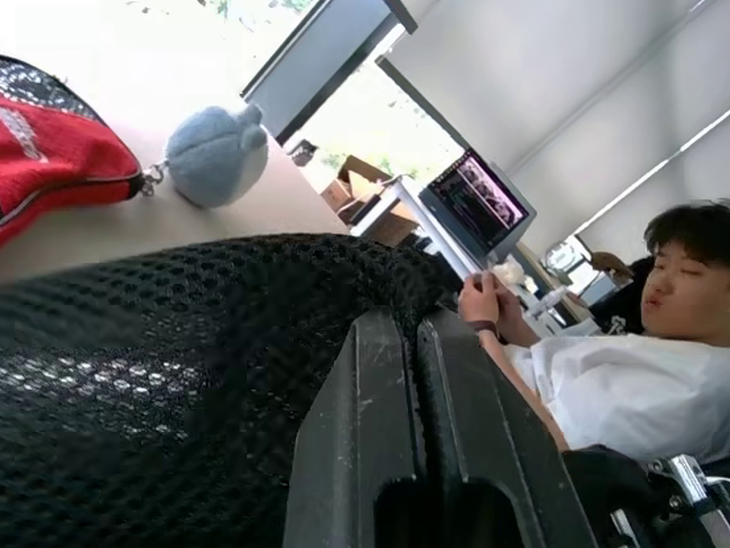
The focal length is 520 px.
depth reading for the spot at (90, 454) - 111 mm.
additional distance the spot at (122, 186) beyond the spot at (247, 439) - 201 mm.
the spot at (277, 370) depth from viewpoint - 111 mm.
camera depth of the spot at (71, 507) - 107 mm.
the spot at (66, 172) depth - 270 mm.
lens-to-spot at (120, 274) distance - 129 mm.
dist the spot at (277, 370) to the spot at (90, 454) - 46 mm.
